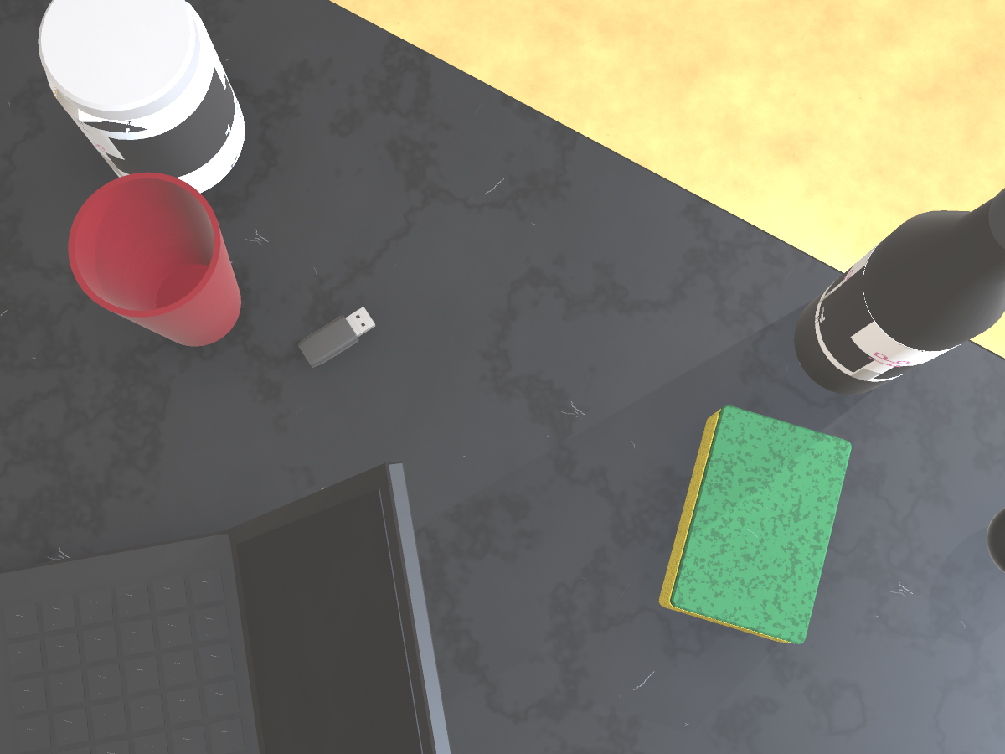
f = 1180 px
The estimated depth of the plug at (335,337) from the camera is 0.64 m.
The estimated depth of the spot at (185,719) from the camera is 0.60 m.
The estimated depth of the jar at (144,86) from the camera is 0.55 m.
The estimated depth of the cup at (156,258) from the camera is 0.63 m.
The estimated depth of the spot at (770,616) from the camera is 0.59 m.
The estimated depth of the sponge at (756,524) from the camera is 0.60 m.
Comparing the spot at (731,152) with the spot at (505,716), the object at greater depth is the spot at (731,152).
